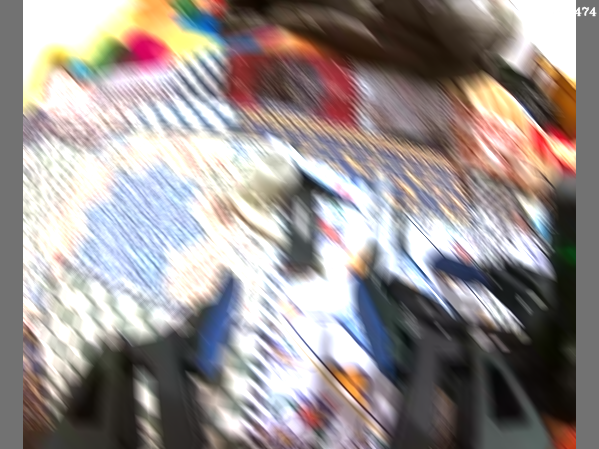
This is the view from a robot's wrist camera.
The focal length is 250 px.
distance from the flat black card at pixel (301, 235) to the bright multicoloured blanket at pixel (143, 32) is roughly 571 mm
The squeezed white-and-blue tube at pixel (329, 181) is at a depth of 211 mm.
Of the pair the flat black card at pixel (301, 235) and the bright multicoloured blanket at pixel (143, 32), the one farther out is the bright multicoloured blanket.
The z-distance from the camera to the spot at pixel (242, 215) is 185 mm.
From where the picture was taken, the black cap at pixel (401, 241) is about 197 mm away.
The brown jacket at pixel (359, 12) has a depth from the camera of 250 mm.
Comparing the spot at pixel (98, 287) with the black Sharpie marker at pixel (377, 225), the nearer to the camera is the spot at pixel (98, 287).
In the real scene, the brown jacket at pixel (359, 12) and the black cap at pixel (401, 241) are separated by 325 mm, point to point.
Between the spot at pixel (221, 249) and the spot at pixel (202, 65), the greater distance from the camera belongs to the spot at pixel (202, 65).
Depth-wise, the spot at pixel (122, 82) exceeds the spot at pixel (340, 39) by 57 mm.
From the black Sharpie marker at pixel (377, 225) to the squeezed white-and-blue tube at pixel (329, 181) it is 56 mm.
